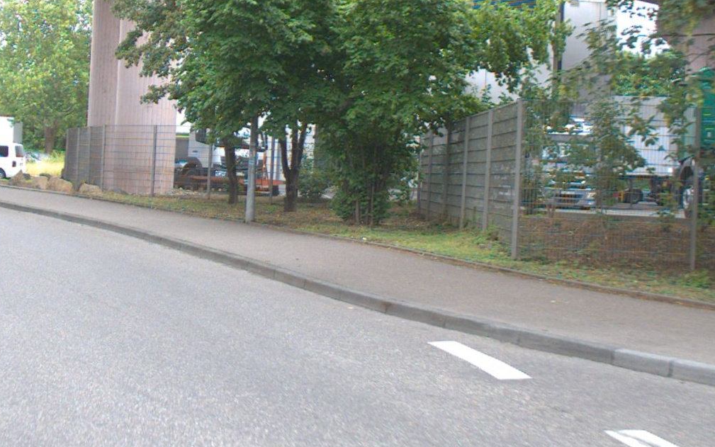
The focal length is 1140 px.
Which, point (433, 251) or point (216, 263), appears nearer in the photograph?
point (216, 263)

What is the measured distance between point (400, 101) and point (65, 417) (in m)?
14.5

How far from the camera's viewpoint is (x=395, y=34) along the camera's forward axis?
2049 centimetres

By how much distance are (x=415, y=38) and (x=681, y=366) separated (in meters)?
13.0

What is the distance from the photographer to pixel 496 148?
18984 millimetres

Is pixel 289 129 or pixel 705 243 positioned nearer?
pixel 705 243

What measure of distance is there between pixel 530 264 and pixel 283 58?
797cm

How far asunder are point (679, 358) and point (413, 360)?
1900mm

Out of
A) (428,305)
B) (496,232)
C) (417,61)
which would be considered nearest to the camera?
(428,305)

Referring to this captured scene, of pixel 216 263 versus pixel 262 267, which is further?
pixel 216 263

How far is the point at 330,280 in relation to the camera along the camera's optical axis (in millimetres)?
13030

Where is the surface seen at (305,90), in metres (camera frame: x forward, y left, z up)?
(21.90, 1.00, 2.44)

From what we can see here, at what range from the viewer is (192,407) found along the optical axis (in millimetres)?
7045

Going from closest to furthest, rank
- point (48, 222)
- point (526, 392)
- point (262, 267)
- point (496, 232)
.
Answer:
point (526, 392), point (262, 267), point (496, 232), point (48, 222)

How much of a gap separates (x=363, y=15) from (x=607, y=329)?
11509mm

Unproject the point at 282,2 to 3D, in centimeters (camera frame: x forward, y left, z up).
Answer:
(1986, 131, 370)

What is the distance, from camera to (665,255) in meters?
16.9

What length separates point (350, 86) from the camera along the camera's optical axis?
22.9m

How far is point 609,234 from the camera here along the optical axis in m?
17.5

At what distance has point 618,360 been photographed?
8.75 metres

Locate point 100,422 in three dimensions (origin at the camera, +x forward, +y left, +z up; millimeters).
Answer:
(6666, 1502, -1110)

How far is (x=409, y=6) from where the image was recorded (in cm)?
1970

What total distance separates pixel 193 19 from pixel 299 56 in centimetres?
243
